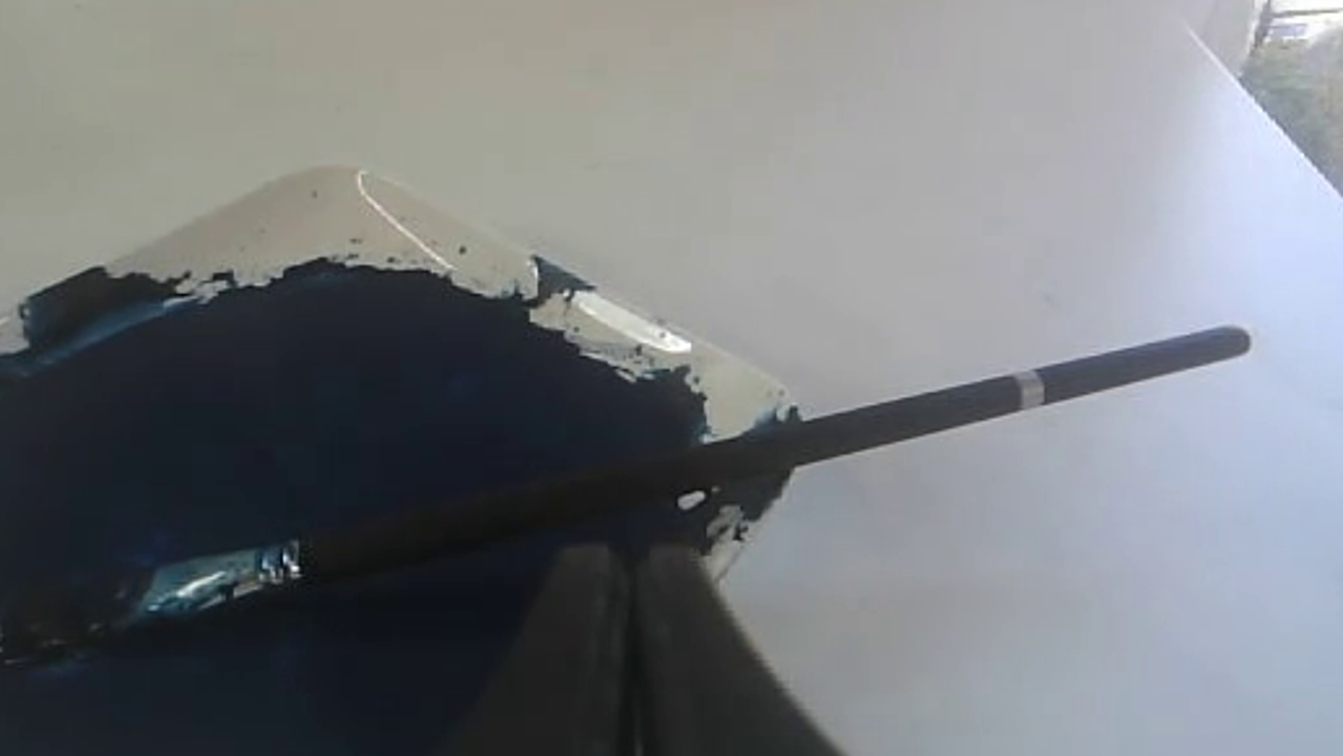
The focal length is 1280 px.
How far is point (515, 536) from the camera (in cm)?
31.8
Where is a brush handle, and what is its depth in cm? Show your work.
Location: (414, 536)
Opposite edges: (301, 563), (1248, 337)
Apparent size = sqrt((1248 - 301)**2 + (563 - 337)**2) = 974 px
True size ~ 24.0 cm
Depth = focal length * true size / apparent size = 1280 * 24.0 / 974 = 31.5 cm
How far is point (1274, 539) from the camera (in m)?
0.333
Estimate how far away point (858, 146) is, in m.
0.511
